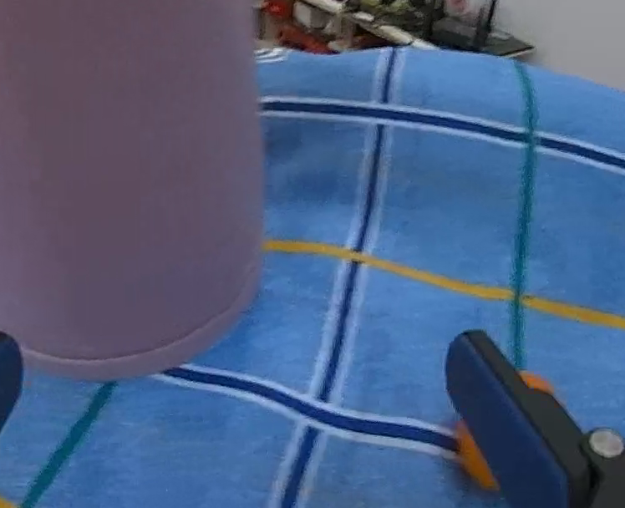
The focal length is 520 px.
- The spot at (97, 173) — depth? A rough figure will do.
- Its depth is about 13 centimeters.
- The spot at (17, 316) — depth? A rough figure will do.
- Its depth is about 16 centimeters.
- The tall lilac kettle located at (54, 21) — depth? A rough figure will do.
- Its depth is about 9 centimeters.
- The spot at (279, 27) — depth? A rough figure will do.
- Its depth is about 185 centimeters.
- The spot at (28, 337) — depth? A rough figure will do.
- Its depth is about 16 centimeters.
- The spot at (598, 352) — depth? A rough figure will do.
- Its depth is about 20 centimeters.
- how far away is the spot at (201, 124) from the camera in this shot
A rough figure will do.
- Somewhere near 14 centimeters.
